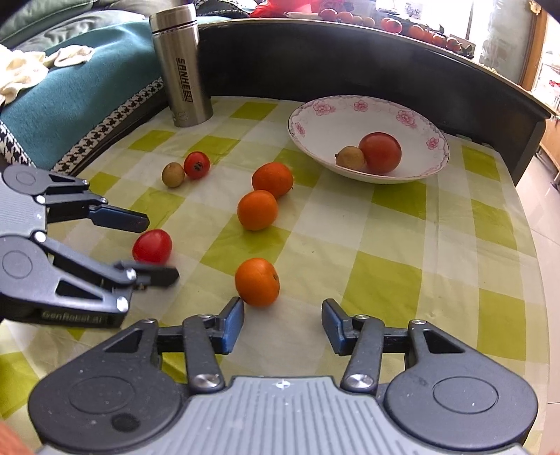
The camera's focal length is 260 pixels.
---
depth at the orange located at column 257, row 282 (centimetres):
14.9
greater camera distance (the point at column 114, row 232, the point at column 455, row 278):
point at column 114, row 232
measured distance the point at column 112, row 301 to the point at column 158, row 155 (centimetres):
24.4
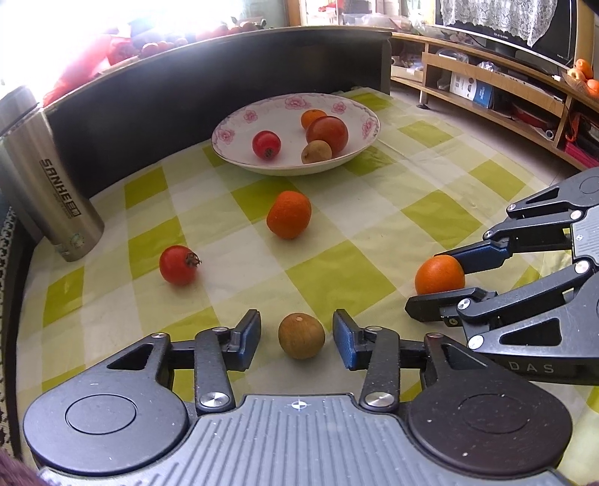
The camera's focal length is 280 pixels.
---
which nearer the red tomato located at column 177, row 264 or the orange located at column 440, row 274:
orange
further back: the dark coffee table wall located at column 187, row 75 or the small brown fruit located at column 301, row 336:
dark coffee table wall
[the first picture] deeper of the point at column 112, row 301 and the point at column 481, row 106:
point at column 481, row 106
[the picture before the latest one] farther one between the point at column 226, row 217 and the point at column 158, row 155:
point at column 158, row 155
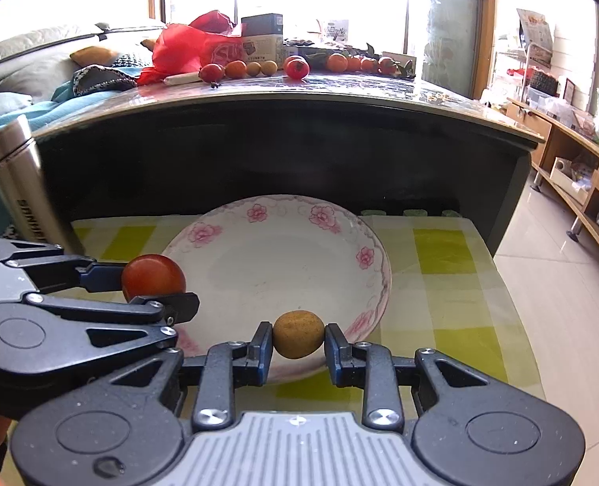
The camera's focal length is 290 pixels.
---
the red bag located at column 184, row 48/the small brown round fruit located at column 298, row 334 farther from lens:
red bag
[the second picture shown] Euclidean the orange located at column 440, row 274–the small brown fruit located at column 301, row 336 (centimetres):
8.8
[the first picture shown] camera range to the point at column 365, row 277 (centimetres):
18.2
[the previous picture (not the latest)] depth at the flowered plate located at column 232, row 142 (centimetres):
29.3
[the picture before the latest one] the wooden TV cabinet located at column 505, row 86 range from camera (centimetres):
71.1
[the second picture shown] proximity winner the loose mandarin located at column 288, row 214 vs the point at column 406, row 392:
point at column 406, row 392
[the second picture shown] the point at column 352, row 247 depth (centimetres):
20.4
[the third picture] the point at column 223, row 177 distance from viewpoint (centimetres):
28.6
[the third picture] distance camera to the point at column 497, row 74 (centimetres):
144.9
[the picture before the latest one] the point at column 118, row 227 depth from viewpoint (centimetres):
24.6
